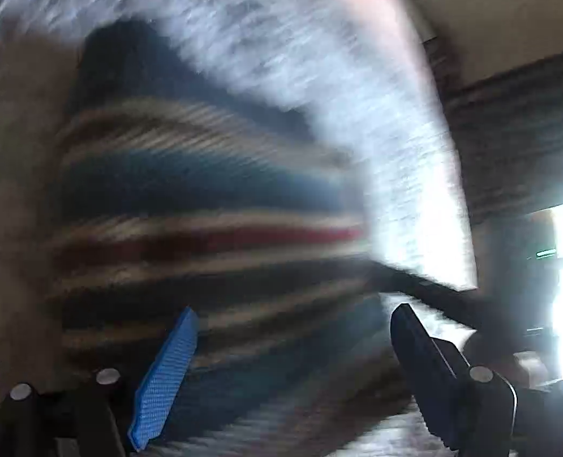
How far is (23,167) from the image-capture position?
0.112 m

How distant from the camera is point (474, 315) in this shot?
6.26 inches

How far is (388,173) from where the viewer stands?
0.424 metres

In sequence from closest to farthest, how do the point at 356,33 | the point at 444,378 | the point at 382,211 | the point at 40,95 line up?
the point at 444,378 → the point at 40,95 → the point at 382,211 → the point at 356,33

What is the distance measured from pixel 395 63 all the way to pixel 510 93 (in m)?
2.062

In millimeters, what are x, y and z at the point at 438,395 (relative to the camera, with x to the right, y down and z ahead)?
(41, 45, 72)

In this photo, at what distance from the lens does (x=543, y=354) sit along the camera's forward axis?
15.3cm

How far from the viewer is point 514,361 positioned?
163 millimetres

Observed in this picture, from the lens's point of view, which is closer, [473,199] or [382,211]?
[382,211]

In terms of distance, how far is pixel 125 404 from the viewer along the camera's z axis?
6.9cm

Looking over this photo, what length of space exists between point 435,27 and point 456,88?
1.956 feet

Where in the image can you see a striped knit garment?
(198, 200)

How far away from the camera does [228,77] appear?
0.714 ft

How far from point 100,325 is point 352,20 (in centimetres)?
56.5

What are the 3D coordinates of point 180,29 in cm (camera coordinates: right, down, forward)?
(-7.1, -13.5, 18.8)

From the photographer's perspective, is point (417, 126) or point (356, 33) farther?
point (417, 126)

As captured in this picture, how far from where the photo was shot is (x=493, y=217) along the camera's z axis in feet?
6.409

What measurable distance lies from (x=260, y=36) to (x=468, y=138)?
92.83 inches
